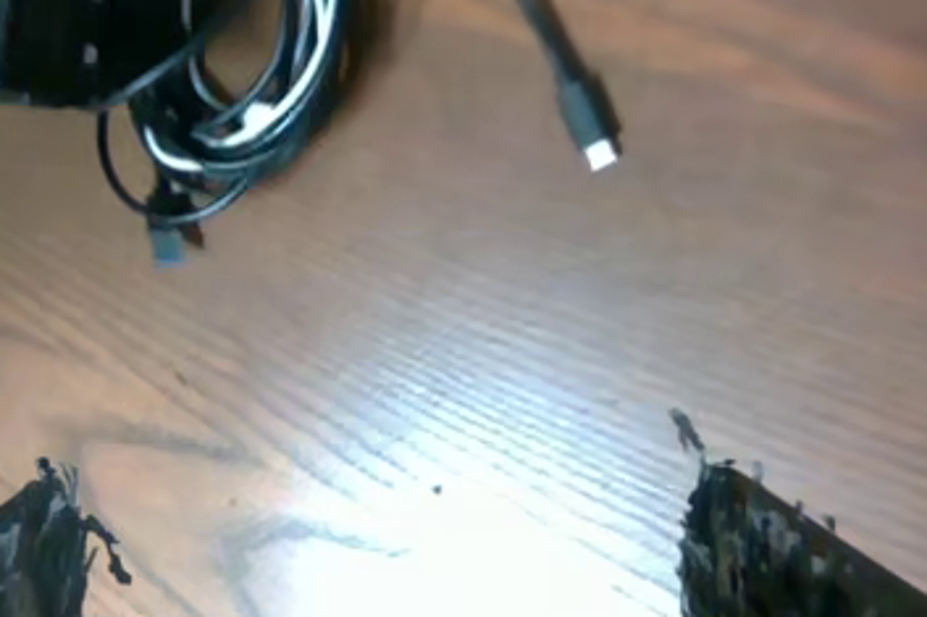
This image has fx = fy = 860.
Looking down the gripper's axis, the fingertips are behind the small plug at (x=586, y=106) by 20 cm.
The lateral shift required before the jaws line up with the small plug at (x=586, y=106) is 7 cm to the right.
